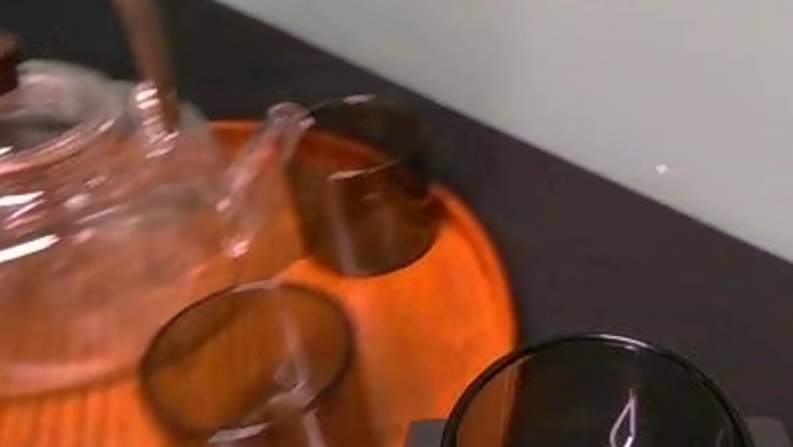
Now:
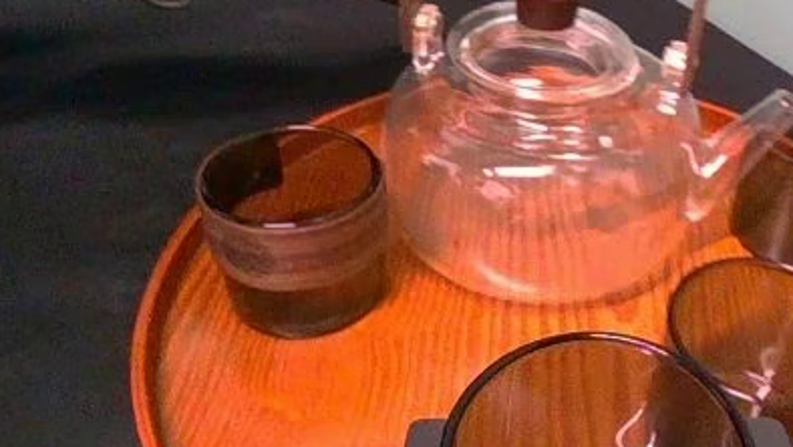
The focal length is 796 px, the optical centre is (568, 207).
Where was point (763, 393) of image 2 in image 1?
[316, 409]
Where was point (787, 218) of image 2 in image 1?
[344, 226]
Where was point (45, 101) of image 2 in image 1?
out of view
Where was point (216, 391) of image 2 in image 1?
out of view
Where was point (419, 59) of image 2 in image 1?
out of view
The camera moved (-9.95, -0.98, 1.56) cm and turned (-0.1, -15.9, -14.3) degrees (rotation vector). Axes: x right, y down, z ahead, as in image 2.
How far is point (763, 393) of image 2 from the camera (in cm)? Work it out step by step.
In image 1: (316, 409)
Lens distortion: small
Without the rotation = (316, 409) rotated by (0.1, 15.9, 14.3) degrees = (504, 359)
Parallax in x = 504 − 763 = -259 px
Pixels from centre = 504 − 568 = -64 px
Depth = (focal length × move right − pixels from centre × move ahead) ÷ parallax = (796 × (-9.95) − (-64) × 1.56) ÷ (-259) = (-7920.2 − (-99.84)) ÷ (-259) = -7820.36 ÷ (-259) = 30.2 cm
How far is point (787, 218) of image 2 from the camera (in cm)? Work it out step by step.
In image 1: (344, 226)
Lens distortion: small
Without the rotation = (344, 226) rotated by (0.1, 15.9, 14.3) degrees = (571, 197)
Parallax in x = 571 − 787 = -216 px
Pixels from centre = 571 − 568 = 3 px
Depth = (focal length × move right − pixels from centre × move ahead) ÷ parallax = (796 × (-9.95) − 3 × 1.56) ÷ (-216) = (-7920.2 − 4.68) ÷ (-216) = -7924.88 ÷ (-216) = 36.7 cm
